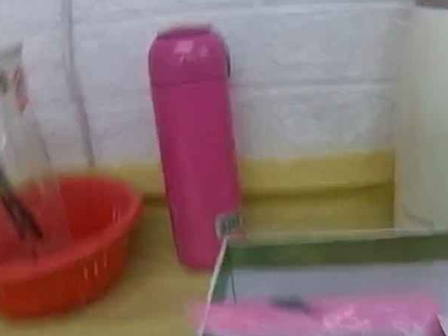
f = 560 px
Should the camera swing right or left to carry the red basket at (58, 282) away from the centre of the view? Right
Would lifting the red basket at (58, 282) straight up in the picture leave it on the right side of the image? No
